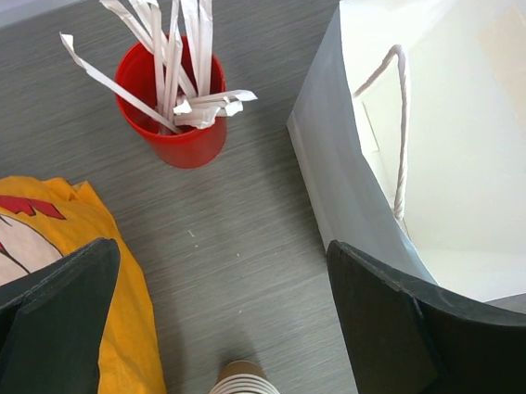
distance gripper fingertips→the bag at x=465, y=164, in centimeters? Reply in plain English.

Close to 29.5 centimeters.

